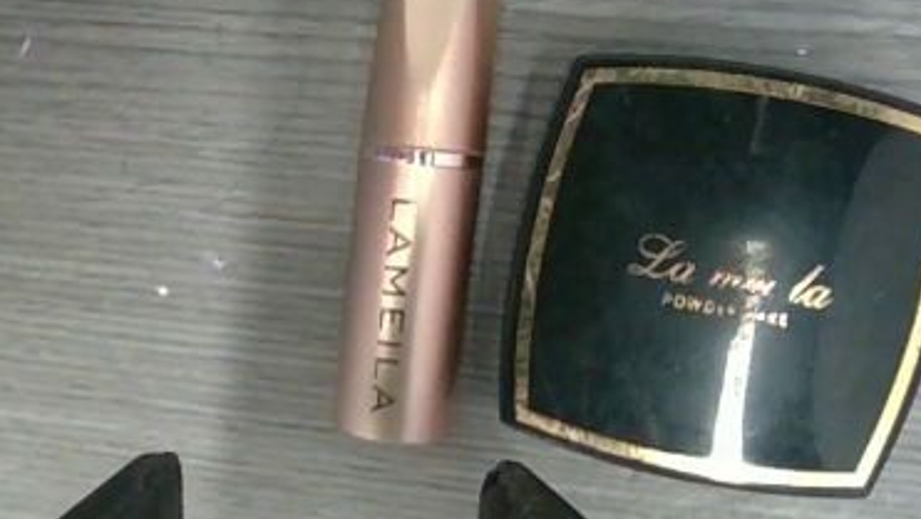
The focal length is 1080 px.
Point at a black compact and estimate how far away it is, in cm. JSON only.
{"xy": [748, 192], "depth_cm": 16.6}
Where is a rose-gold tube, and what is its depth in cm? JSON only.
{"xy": [433, 53], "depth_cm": 17.1}
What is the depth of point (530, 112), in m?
0.19
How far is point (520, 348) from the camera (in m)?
0.18
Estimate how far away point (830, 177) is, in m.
0.16
